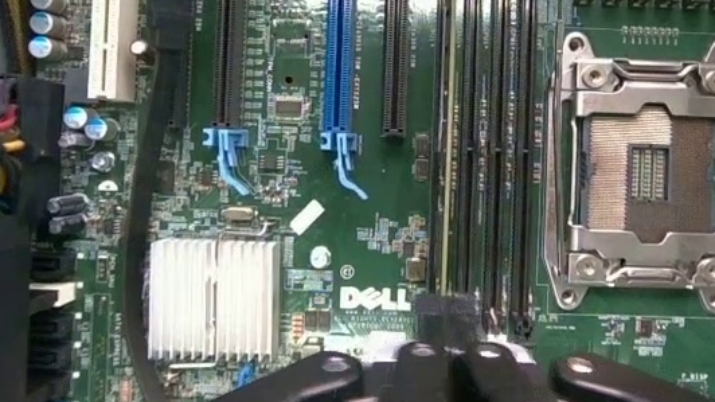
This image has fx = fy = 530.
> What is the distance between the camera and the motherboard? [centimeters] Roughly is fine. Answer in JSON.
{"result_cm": 20}
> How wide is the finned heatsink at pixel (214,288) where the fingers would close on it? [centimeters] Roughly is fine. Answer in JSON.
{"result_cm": 4}
